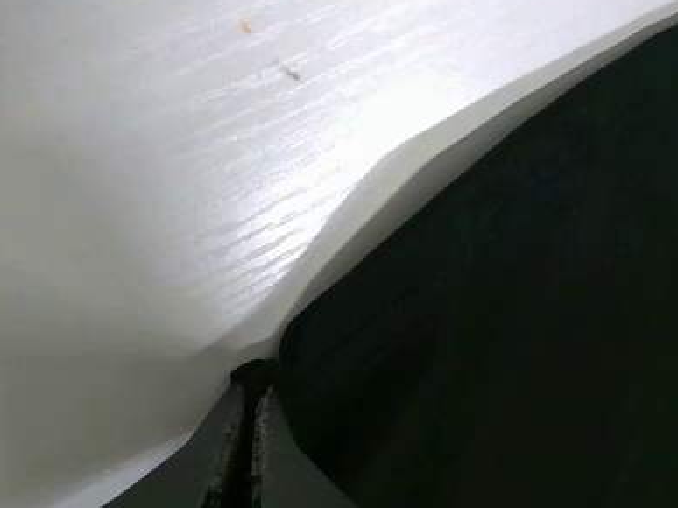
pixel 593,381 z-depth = 8.6 inches.
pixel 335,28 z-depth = 5.4 inches.
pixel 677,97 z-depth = 8.0 inches.
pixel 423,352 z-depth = 6.7 inches.
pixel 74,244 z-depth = 4.6 inches.
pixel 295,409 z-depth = 6.0 inches.
